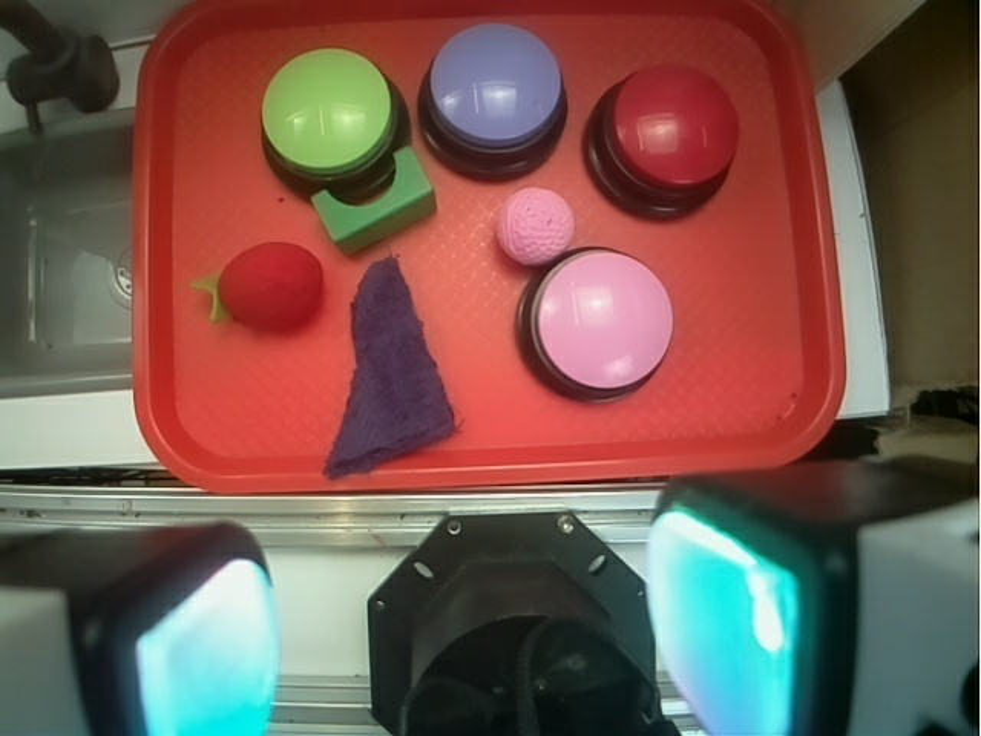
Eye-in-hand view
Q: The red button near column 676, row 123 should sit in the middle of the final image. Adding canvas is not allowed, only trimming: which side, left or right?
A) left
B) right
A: A
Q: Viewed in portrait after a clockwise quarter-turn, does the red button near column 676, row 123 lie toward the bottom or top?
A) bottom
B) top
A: A
